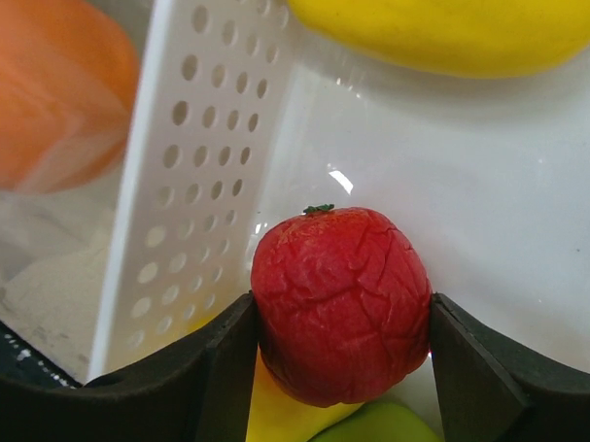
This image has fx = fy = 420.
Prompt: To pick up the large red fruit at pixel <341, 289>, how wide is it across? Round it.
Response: 5 cm.

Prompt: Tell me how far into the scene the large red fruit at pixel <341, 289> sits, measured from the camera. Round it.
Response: 12 cm.

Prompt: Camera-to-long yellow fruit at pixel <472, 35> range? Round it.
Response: 13 cm.

